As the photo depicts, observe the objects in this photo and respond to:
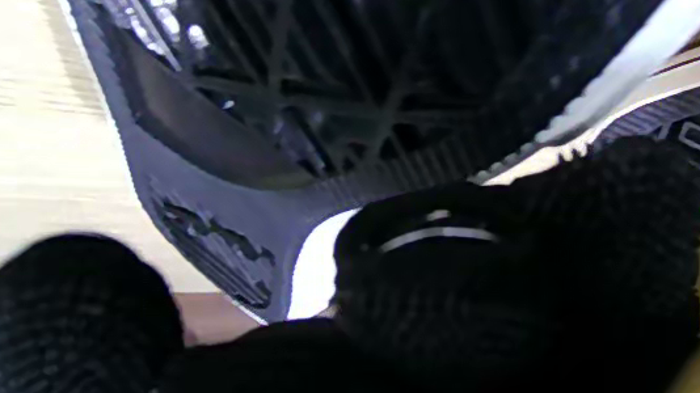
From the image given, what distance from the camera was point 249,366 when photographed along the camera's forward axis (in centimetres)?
6.2

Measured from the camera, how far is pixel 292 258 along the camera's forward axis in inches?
6.09

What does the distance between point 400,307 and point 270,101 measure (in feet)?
0.17

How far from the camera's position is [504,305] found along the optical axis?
61 mm

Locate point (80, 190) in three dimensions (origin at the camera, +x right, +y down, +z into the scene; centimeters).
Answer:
(-9.8, -0.2, 28.3)

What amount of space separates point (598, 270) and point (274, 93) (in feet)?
0.18

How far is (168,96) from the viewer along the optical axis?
0.13 m

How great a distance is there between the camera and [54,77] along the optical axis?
0.20m

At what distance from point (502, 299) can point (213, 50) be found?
0.204ft

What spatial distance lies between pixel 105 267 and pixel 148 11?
0.155 ft

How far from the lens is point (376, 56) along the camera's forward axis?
8.7 centimetres

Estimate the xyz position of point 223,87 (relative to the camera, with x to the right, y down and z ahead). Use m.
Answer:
(-0.018, -0.016, 0.111)

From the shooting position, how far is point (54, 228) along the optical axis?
1.058ft

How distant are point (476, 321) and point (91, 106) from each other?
0.18m

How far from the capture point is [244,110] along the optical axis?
0.375 ft

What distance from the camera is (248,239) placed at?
0.535 feet

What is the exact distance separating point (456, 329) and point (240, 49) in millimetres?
56

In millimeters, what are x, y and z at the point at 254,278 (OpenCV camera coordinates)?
(-22, 20, 180)
